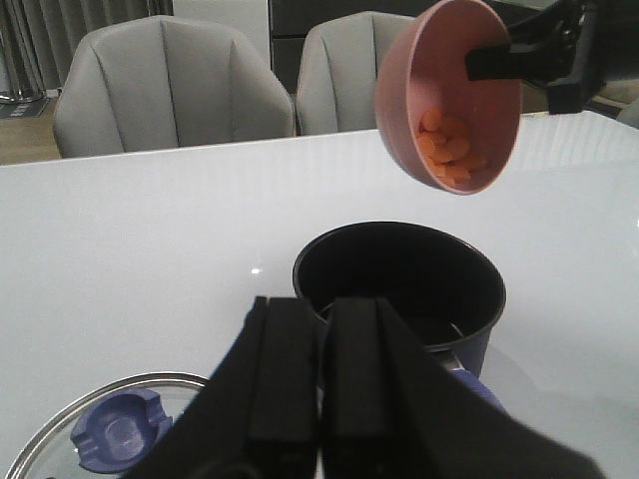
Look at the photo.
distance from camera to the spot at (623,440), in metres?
Approximately 0.383 m.
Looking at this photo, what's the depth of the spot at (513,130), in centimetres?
Approximately 36.0 cm.
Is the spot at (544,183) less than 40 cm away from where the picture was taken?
No.
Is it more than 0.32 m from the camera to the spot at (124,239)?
Yes.
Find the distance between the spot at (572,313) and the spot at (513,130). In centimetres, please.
Approximately 24.7 cm.
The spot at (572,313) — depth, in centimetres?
Approximately 50.6 cm.
